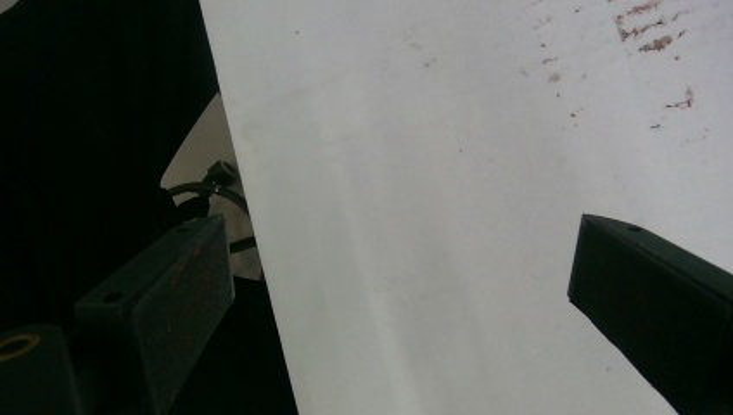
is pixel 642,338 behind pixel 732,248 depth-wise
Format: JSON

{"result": false}

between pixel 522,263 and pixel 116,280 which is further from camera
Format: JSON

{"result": "pixel 522,263"}

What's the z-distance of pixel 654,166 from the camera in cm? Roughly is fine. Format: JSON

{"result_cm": 19}

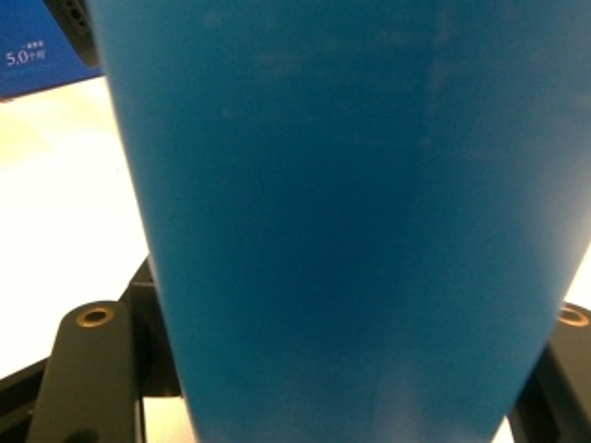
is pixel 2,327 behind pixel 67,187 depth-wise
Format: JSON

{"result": false}

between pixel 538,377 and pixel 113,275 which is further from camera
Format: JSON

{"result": "pixel 113,275"}

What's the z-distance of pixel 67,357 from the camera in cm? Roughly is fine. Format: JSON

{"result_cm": 6}

